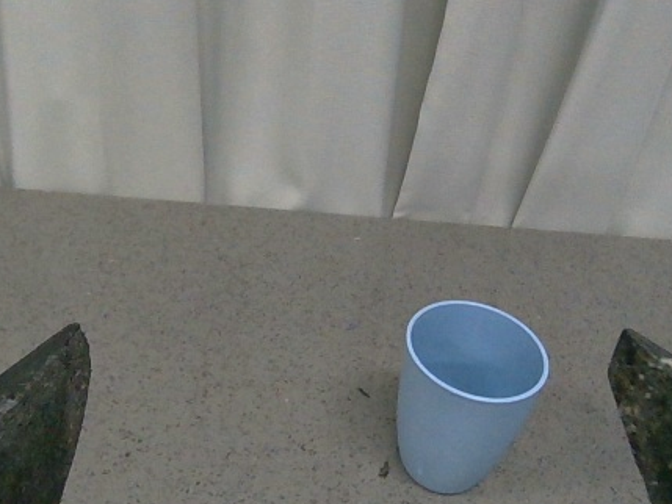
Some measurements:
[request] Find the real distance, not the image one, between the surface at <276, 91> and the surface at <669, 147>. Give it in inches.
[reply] 15.4 inches.
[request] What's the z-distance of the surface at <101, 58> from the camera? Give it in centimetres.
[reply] 55.9 centimetres.
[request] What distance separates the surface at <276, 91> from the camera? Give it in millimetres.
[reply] 592 millimetres.
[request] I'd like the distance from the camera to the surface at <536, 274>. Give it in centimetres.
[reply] 61.0 centimetres.
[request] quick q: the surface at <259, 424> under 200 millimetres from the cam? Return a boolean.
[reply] False
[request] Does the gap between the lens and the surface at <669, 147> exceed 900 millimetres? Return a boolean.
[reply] False
